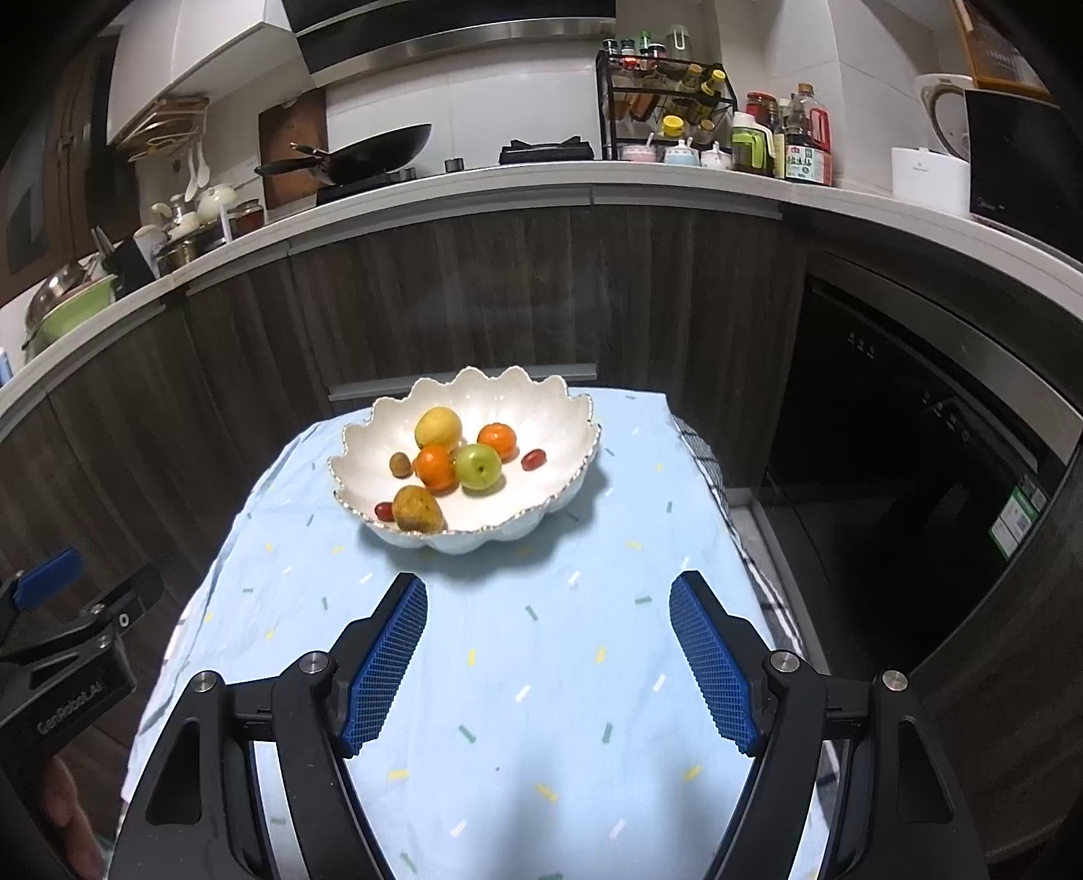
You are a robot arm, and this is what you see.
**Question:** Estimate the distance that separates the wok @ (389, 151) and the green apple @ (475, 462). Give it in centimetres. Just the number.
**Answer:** 82.5

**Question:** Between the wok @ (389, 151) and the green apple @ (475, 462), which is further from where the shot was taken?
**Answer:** wok

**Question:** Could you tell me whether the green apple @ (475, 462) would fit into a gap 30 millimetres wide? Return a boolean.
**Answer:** false

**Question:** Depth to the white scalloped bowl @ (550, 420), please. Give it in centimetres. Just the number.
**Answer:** 48.8

